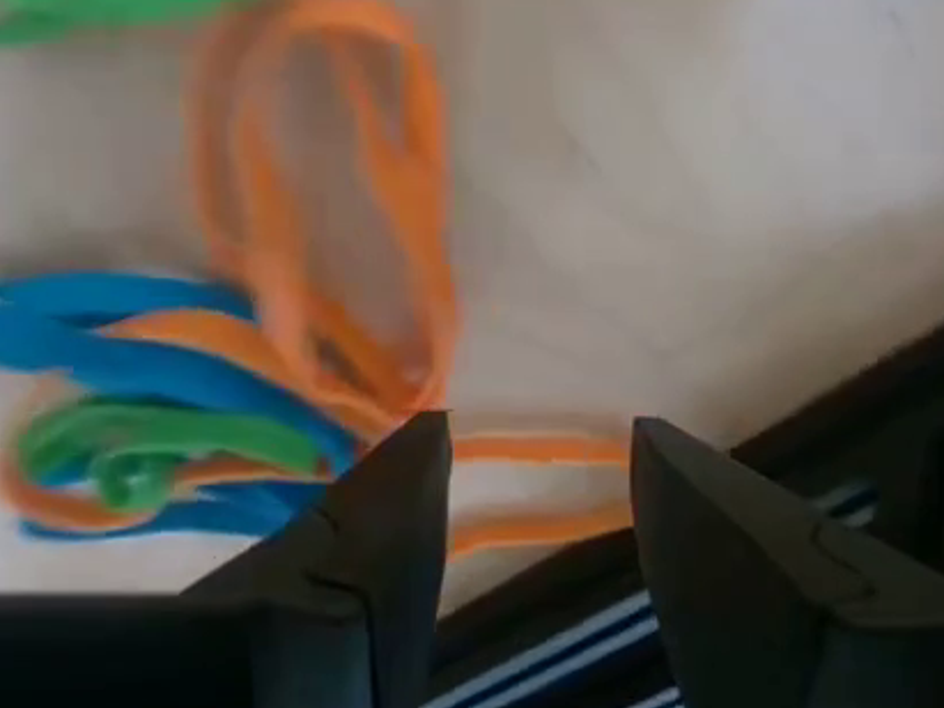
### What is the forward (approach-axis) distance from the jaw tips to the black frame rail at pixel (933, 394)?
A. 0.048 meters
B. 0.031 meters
B

